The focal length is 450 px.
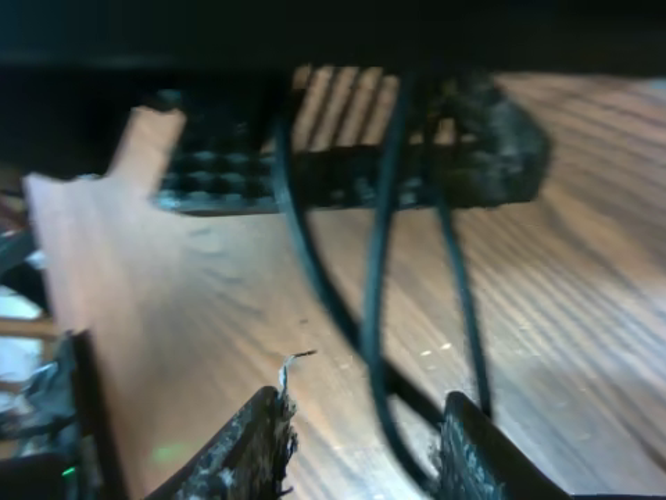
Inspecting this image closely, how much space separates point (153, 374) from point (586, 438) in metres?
0.323

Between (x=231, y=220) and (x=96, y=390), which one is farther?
(x=96, y=390)

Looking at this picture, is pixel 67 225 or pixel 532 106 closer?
pixel 532 106

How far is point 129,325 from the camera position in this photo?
0.418m

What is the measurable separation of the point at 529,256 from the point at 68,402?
40.6 centimetres

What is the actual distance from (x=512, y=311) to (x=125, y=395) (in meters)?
0.348

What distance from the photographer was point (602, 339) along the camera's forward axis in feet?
0.517

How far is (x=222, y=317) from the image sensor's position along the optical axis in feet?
1.058

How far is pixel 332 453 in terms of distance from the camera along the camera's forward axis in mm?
236

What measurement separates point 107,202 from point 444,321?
42.7cm

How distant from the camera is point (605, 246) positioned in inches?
6.37

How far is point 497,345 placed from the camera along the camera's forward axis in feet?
0.606

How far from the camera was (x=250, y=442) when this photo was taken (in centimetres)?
7.1

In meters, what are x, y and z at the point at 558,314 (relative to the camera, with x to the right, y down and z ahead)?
(0.089, 0.025, 0.170)

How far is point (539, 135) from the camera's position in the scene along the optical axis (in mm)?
88

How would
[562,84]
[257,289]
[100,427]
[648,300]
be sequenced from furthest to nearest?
[100,427]
[257,289]
[562,84]
[648,300]

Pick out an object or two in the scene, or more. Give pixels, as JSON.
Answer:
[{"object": "cable strand", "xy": [378, 320]}]

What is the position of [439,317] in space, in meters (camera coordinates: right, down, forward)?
(0.050, 0.031, 0.206)
